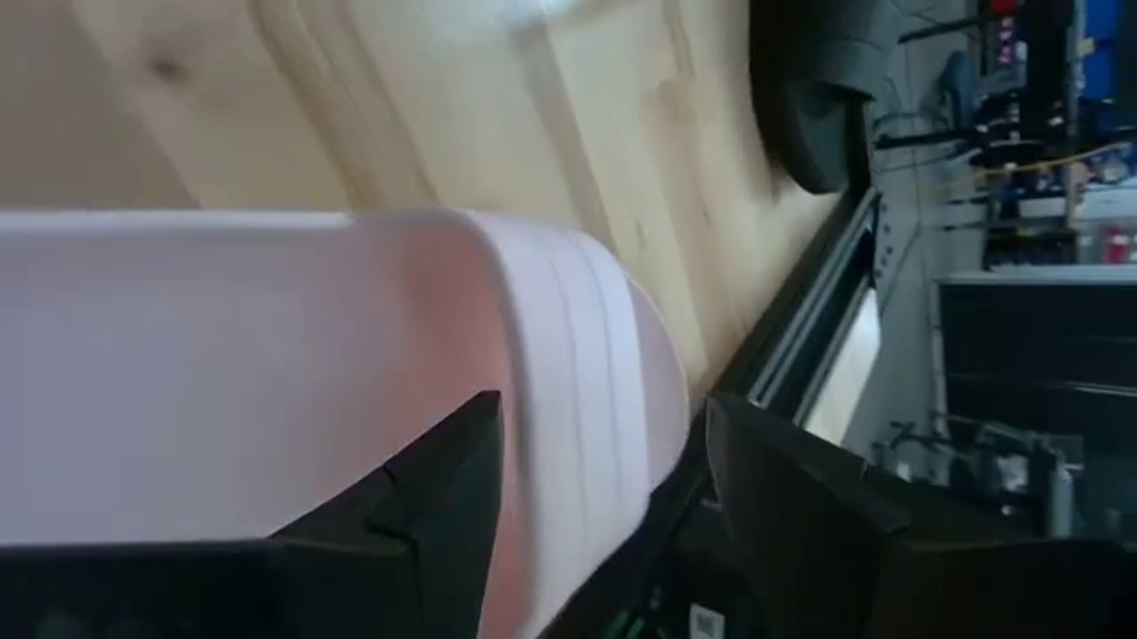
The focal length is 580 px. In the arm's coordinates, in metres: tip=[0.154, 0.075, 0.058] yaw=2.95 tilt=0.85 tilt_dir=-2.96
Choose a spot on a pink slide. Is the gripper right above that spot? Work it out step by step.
Pink slide: pixel (322, 391)
Where the gripper would land: (405, 368)
Gap right in the picture ~ -0.026 m
Gap up in the picture ~ -0.002 m
Picture right, in the arm's axes = (cos(yaw), sin(yaw)) = (cos(2.95), sin(2.95)) = (-0.982, 0.190)
Picture up, in the arm's axes = (-sin(yaw), cos(yaw)) = (-0.190, -0.982)
Move = gap right * picture right + gap up * picture up = -0.026 * (-0.982, 0.190) + (-0.002) * (-0.190, -0.982) = (0.026, -0.003) m
Target = tip + move = (0.154, 0.075) + (0.026, -0.003) = (0.180, 0.072) m
Length of the move = sqrt(0.026**2 + (-0.003)**2) = 0.026 m
Lined up (within 0.02 m)? 0.026 >= 0.02, so no
